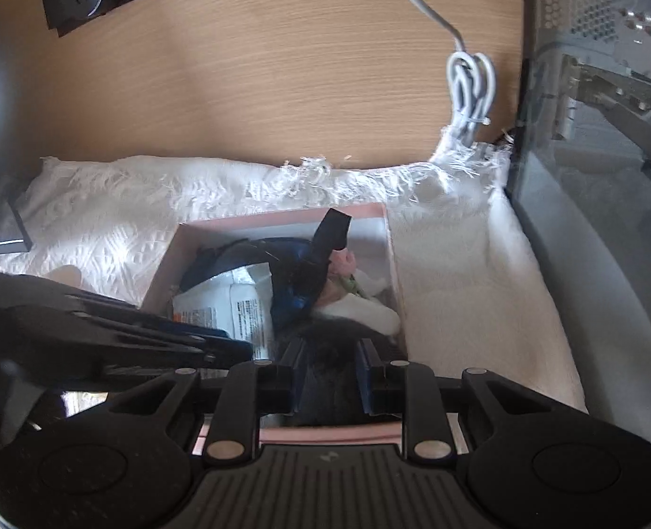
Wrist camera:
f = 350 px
Query: Which of these two is further from the camera: the computer case at pixel x=617, y=134, the white woven cloth at pixel x=457, y=285?
Result: The white woven cloth, it's more distant.
Query: Could you estimate how far the white printed pouch at pixel x=240, y=309 is from the camera, in centimetres?
Result: Estimated at 26 cm.
Query: Give me the depth of the point at x=359, y=300. (Unit: centimetres)
Result: About 24 cm from the camera.
Query: How long would a straight line from the wooden desk at pixel x=254, y=69 to the white printed pouch at pixel x=240, y=309 be, in centimetres?
Result: approx 25 cm
Query: Am I right that the point at x=159, y=407 is closer to the camera than the point at x=64, y=53, or not? Write 1 for yes and 0 for no.
Result: 1
Query: Quick one: depth of the point at x=153, y=152, in centimetres?
Result: It's 39 cm away.
